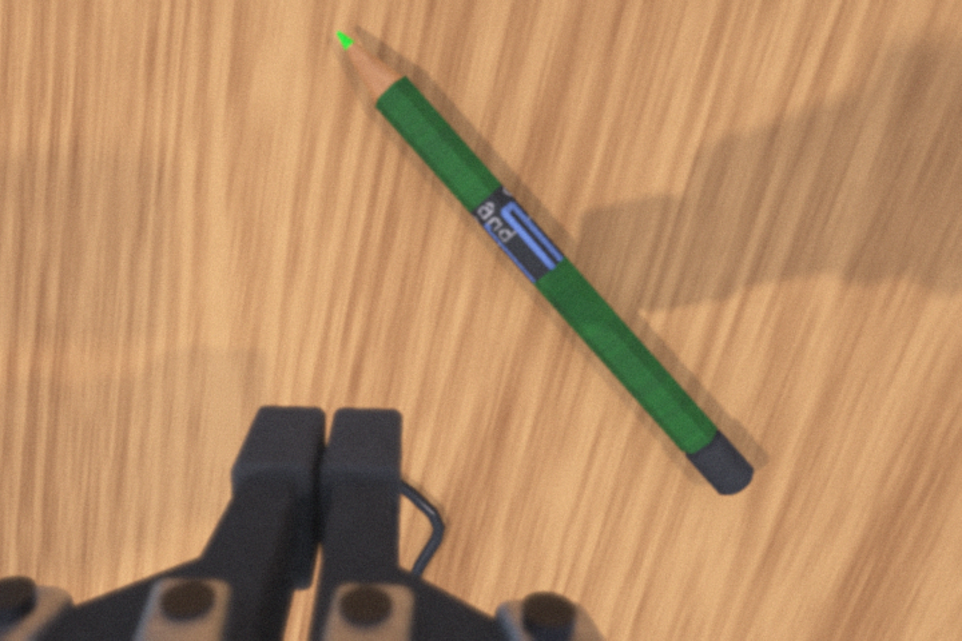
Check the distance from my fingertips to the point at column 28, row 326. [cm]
12.1
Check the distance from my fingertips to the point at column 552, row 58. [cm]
9.0
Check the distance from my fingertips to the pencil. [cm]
6.5
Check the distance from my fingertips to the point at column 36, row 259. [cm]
11.7
